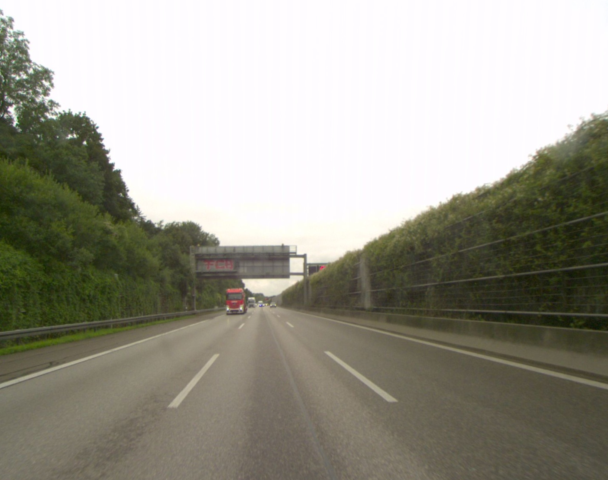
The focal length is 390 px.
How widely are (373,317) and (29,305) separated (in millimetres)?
17725

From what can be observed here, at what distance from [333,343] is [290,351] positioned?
2833mm

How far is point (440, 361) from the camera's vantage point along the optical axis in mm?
9943

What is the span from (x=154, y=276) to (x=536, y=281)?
1508 inches

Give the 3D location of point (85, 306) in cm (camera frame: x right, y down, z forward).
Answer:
(-1416, 419, 2323)

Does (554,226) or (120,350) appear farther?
(120,350)

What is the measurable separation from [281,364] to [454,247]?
26.1ft

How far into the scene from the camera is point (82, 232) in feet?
72.8

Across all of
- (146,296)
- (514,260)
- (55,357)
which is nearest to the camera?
(514,260)

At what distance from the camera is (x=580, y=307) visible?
9169 mm

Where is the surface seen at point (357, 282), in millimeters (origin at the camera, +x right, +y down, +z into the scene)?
(3708, 3202, 28988)

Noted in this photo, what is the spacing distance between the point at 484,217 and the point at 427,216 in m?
3.94

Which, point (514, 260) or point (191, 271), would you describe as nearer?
point (514, 260)

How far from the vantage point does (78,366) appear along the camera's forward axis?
9884 mm

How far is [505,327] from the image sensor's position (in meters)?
10.5

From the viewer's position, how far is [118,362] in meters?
10.5

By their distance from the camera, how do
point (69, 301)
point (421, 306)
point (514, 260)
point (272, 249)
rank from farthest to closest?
1. point (272, 249)
2. point (69, 301)
3. point (421, 306)
4. point (514, 260)

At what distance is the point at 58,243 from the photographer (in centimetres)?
1944

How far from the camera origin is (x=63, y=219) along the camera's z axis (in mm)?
22805

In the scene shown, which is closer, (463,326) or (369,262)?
(463,326)

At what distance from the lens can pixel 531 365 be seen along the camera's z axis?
28.7 ft

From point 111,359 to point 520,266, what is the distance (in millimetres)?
12144

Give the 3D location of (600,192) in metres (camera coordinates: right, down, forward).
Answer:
(6.00, -0.86, 9.01)
